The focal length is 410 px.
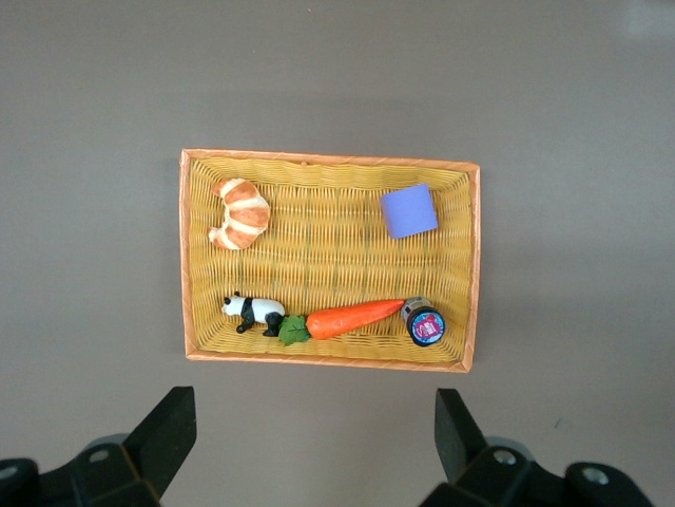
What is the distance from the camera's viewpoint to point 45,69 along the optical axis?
0.58 m

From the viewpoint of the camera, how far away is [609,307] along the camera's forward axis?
0.62 metres

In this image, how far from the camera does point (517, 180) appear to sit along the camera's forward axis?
598 millimetres

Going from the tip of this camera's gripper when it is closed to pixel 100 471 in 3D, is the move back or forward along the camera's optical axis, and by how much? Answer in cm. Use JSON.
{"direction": "back", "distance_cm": 6.4}

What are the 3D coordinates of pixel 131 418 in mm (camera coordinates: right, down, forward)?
(-326, 250, 630)

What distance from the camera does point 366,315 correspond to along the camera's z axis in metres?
0.58

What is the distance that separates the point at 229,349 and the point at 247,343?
2.5cm

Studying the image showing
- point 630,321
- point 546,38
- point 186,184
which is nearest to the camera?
point 186,184

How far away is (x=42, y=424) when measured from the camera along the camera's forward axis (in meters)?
0.63

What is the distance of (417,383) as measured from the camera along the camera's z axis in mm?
626

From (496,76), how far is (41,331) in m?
0.78

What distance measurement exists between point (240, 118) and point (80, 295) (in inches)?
14.10

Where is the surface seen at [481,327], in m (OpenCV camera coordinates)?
(0.213, 0.106, 0.619)

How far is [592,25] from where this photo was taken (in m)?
0.58

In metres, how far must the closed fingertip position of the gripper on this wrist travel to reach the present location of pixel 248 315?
0.43

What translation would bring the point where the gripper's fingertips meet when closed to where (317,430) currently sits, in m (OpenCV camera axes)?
(-0.025, 0.205, 0.468)

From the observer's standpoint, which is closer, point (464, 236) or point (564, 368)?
point (464, 236)

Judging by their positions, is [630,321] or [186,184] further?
[630,321]

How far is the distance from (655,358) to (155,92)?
33.45 inches

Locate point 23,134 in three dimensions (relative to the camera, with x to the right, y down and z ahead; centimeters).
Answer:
(-46.1, -17.9, 58.9)

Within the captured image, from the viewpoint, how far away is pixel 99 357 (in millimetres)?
621

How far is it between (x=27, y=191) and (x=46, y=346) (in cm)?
23.5

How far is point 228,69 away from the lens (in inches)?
22.93

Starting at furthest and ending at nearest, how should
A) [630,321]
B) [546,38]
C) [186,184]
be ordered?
[630,321], [546,38], [186,184]

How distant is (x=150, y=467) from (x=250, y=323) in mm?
475

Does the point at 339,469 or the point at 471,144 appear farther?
the point at 339,469

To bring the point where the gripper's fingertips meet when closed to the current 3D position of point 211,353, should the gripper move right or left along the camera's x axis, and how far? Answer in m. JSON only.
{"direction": "left", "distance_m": 0.168}
